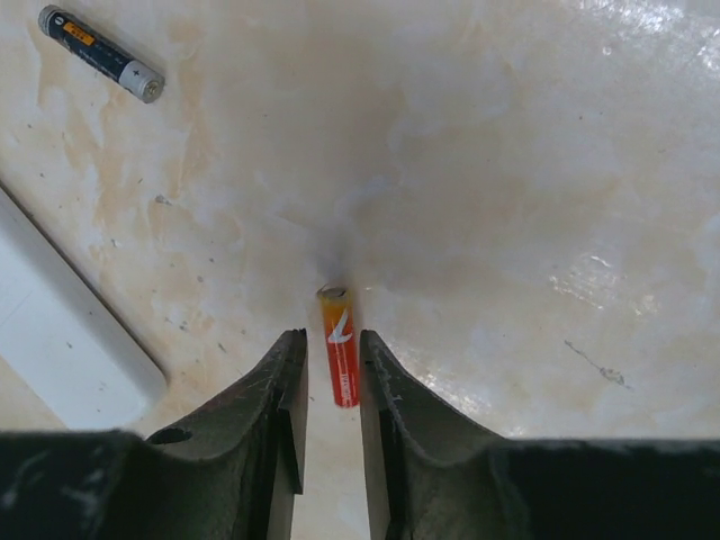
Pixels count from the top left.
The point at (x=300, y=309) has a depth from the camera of 6.9 inches.
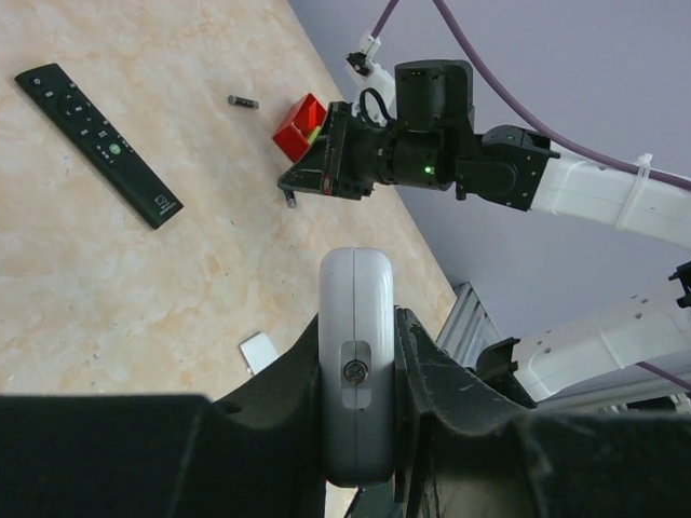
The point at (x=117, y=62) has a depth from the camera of 17.8 inches.
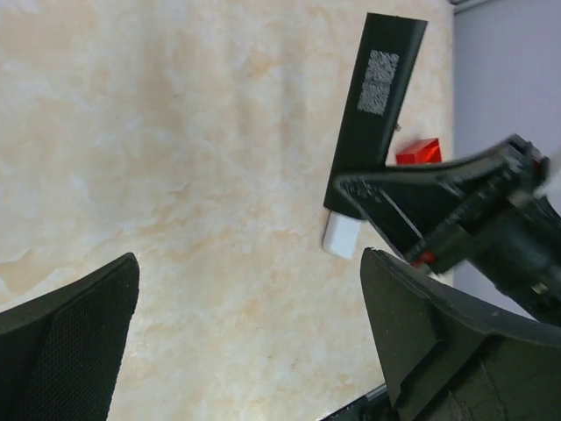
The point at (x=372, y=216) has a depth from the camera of 11.8 inches.
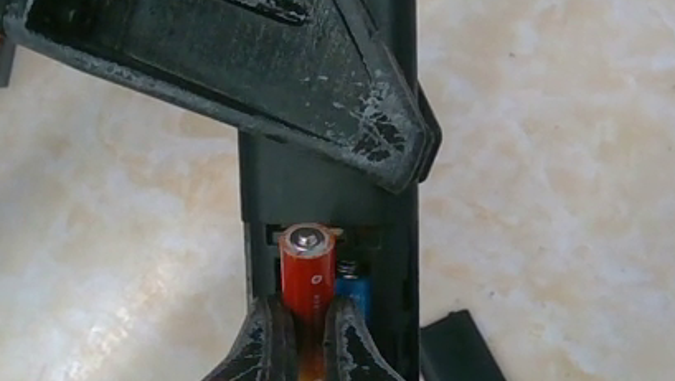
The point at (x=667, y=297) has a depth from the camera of 15.3 inches.
